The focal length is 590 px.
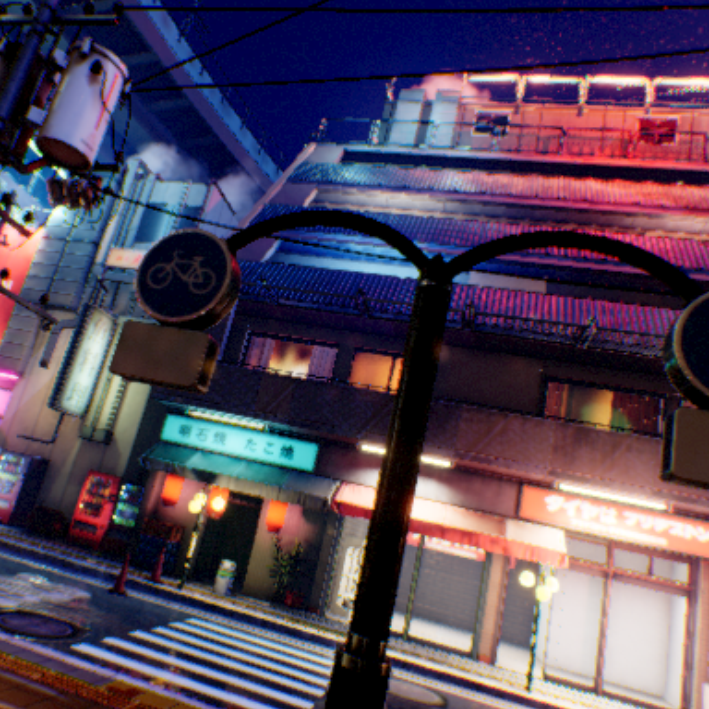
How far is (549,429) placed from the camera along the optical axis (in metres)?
13.4

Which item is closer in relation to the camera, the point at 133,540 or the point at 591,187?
the point at 133,540

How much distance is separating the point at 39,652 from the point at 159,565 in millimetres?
7137

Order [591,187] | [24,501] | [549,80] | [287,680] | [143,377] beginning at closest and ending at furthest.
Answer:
[143,377], [287,680], [24,501], [591,187], [549,80]

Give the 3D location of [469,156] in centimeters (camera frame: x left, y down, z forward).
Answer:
(-432, -761, 2314)

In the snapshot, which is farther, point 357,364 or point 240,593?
point 357,364

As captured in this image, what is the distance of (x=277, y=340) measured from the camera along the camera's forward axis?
55.8 ft

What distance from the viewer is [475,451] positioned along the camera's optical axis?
1346cm

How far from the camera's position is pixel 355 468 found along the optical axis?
1481 centimetres

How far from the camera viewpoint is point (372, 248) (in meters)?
17.9

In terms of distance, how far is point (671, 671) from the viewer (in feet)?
49.1

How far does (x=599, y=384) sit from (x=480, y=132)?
49.2 feet

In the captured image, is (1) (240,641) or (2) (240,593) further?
(2) (240,593)

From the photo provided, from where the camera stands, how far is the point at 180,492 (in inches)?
608

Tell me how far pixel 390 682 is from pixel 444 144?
19829mm

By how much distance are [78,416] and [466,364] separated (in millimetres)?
11785

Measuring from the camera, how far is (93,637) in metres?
8.15

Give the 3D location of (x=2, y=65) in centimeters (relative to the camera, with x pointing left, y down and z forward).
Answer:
(518, -425, 832)

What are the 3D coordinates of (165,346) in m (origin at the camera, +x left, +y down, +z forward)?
(0.98, -0.04, 2.97)

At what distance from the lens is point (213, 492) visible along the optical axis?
15.1 meters

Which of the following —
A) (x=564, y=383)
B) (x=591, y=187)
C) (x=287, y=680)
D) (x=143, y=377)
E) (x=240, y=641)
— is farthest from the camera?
(x=591, y=187)

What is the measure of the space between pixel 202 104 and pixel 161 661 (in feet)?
116

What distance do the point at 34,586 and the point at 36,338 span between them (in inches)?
447
